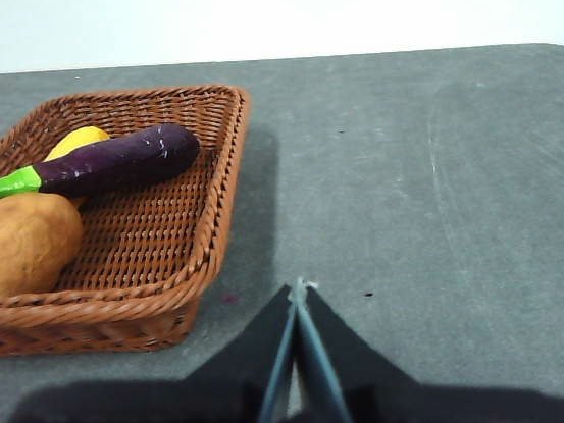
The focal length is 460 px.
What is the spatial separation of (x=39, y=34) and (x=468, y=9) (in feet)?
2.118

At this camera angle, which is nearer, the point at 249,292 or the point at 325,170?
the point at 249,292

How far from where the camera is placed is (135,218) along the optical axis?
36.2cm

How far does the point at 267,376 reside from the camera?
3.17 inches

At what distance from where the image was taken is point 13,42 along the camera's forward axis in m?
0.715

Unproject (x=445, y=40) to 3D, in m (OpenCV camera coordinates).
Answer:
(0.254, -0.267, 0.706)

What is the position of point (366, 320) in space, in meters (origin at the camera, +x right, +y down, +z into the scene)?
(0.051, 0.066, 0.276)

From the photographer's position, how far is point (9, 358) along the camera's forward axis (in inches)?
10.76

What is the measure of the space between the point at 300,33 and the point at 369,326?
0.551m

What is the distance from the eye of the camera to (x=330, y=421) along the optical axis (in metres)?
0.081

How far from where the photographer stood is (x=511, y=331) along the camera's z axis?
0.261m

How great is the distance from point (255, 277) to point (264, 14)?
0.503 m

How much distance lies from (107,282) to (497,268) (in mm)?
257

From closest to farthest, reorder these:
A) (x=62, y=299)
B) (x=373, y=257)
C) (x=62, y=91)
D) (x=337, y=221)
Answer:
(x=62, y=299)
(x=373, y=257)
(x=337, y=221)
(x=62, y=91)

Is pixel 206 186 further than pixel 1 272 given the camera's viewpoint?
Yes

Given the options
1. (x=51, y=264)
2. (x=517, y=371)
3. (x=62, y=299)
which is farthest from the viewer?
(x=51, y=264)

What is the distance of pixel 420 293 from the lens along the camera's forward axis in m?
0.291

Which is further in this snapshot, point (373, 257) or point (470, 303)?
point (373, 257)

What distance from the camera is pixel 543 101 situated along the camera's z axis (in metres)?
0.525

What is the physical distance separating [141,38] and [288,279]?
1.804ft

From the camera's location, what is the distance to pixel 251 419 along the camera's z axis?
6.4 cm

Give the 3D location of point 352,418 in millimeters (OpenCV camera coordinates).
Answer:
(10, 30, 67)

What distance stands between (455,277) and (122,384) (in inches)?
10.92
